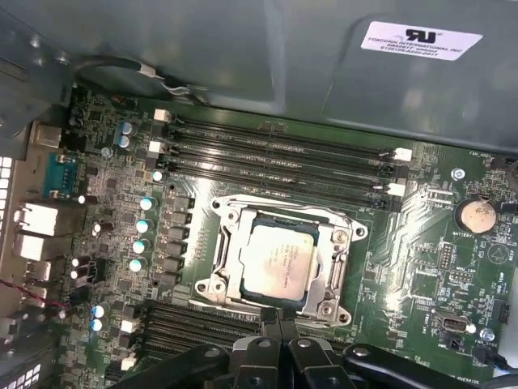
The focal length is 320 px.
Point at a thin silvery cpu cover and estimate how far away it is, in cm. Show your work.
Location: (227, 249)
Edge pixels: (216, 246), (345, 269)
Span in pixels = sqrt((345 - 216)**2 + (269 - 246)**2) = 131 px
True span ~ 8.3 cm
Distance = focal length * true span / span in pixels = 320 * 8.3 / 131 = 20.3 cm
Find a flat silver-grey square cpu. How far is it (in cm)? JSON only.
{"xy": [278, 258], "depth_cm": 20.1}
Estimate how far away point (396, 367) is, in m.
0.099
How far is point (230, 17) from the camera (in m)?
0.106
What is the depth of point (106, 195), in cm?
22.0
